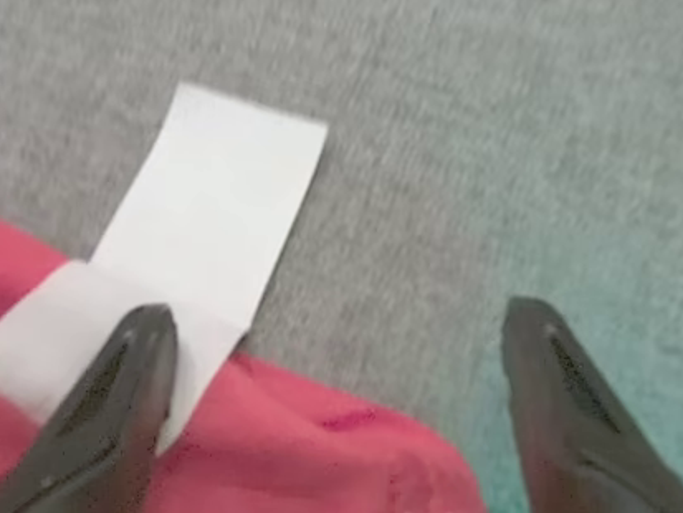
Measured from the camera, the white tag at 202,214 is 12.2 centimetres away.
From the lens, the spot at pixel 650,432 is about 11.2 centimetres away.
The camera sees the spot at pixel 379,234 at a depth of 12.2 centimetres.
The z-distance from the camera to the spot at pixel 530,68 is 13.4 centimetres.
The spot at pixel 478,245 appears at a camera distance of 12.2 centimetres.
Relative to the camera, the spot at pixel 136,63 sits at a depth of 13.3 centimetres.
When the spot at pixel 344,20 and the spot at pixel 592,349 are compared by distance to the camera, the closer is the spot at pixel 592,349.
